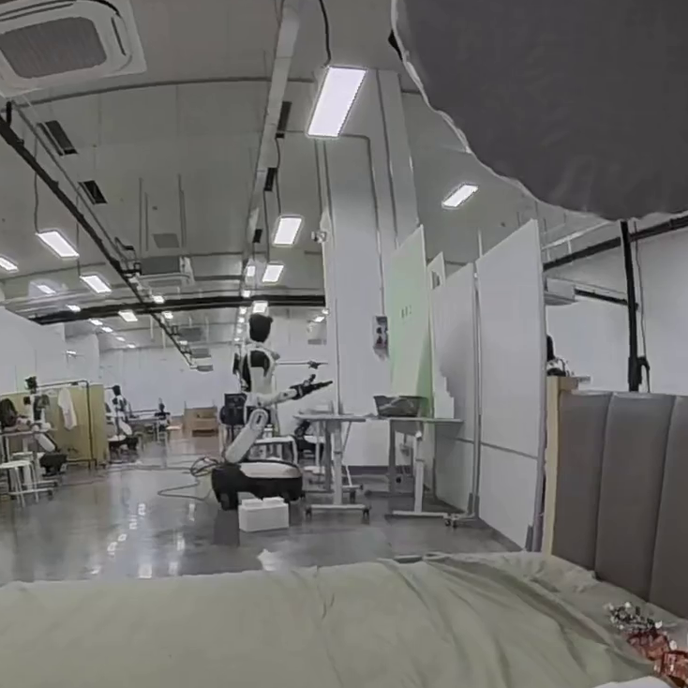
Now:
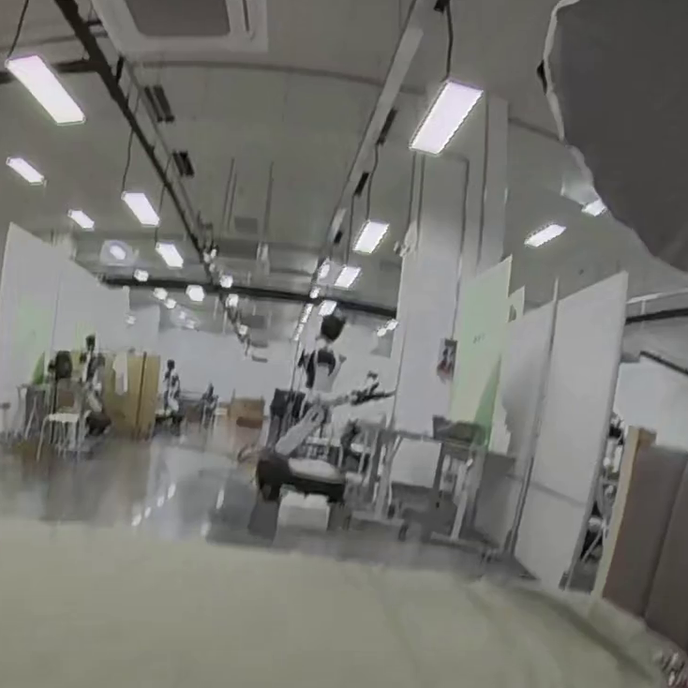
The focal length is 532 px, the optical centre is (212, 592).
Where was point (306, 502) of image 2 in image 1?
[263, 504]
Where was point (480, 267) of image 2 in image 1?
[398, 239]
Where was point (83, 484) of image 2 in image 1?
[49, 524]
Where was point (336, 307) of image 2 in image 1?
[267, 305]
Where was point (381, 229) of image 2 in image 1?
[296, 220]
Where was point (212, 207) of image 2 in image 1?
[128, 229]
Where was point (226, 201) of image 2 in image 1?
[141, 221]
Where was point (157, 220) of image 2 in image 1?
[76, 252]
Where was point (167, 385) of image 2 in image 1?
[116, 411]
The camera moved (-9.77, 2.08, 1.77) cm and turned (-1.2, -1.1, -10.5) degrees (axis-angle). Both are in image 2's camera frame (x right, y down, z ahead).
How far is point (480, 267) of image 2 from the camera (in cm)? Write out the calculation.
In image 1: (398, 239)
Lens distortion: too large to triangulate
Estimated depth ≈ 466.8 cm
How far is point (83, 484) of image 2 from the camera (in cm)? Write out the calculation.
In image 1: (49, 524)
Lens distortion: small
Without the rotation = (49, 524) rotated by (1.2, 1.1, 10.5) degrees = (76, 485)
Parallax in x = 76 - 83 = -7 px, too small to triangulate
Estimated depth ≈ 418.0 cm
